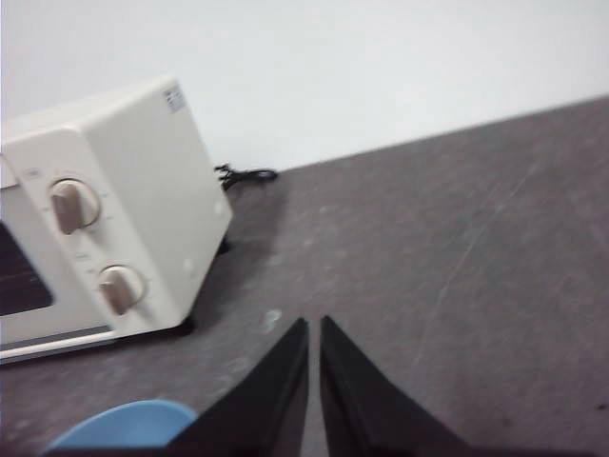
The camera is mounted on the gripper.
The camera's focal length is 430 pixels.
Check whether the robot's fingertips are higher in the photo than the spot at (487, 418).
yep
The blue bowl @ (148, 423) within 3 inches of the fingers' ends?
nope
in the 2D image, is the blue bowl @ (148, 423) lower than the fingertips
yep
